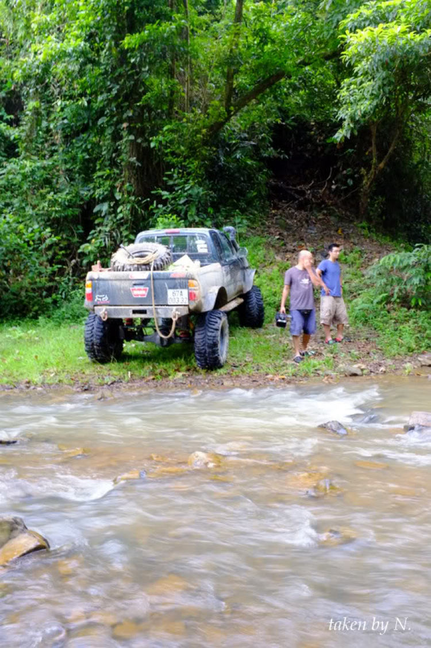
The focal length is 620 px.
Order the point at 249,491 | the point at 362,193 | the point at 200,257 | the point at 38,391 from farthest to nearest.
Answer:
the point at 362,193 > the point at 200,257 > the point at 38,391 > the point at 249,491

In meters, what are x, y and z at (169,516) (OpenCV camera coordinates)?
(-0.27, 1.12, 3.60)

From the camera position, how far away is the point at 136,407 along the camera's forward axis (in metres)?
7.08

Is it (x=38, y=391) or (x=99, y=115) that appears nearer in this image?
(x=38, y=391)

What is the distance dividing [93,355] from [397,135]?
10.7 meters

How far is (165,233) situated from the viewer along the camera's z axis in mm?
9852

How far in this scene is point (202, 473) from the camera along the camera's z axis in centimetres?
436

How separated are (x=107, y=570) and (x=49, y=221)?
1239 centimetres

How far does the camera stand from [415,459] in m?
4.66

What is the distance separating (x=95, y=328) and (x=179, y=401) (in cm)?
208

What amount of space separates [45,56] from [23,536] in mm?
11948

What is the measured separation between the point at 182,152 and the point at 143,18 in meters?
2.83

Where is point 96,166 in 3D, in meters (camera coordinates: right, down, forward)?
(-2.75, -3.65, 14.30)

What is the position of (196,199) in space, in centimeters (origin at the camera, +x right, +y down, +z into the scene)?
(-44, -282, 1401)

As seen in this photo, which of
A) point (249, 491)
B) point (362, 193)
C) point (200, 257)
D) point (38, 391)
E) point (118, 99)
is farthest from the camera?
point (362, 193)

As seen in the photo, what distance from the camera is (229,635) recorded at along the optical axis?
7.85 ft

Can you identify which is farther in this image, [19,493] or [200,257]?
[200,257]

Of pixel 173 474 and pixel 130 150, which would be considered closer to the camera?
pixel 173 474

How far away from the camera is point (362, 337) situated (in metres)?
10.5

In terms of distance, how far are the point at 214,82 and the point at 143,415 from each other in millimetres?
10468

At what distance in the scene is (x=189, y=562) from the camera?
3023mm

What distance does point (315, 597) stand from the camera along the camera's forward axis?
8.87 ft

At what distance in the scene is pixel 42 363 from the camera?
363 inches
